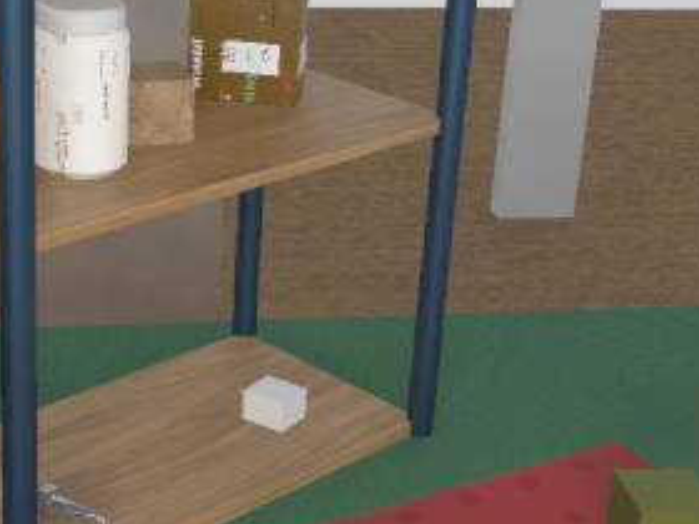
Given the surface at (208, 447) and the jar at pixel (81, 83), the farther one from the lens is the surface at (208, 447).
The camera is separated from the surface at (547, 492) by 1.207 m.
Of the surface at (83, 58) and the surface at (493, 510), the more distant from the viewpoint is the surface at (493, 510).
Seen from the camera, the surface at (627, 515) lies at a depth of 1.108 m.
